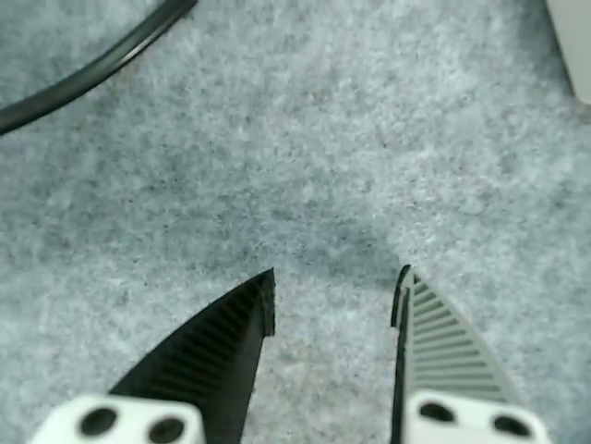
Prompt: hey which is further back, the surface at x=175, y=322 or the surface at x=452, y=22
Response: the surface at x=175, y=322

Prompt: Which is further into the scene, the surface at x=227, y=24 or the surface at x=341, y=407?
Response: the surface at x=341, y=407

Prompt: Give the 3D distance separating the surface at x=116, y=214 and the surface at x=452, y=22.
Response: 10.5 centimeters

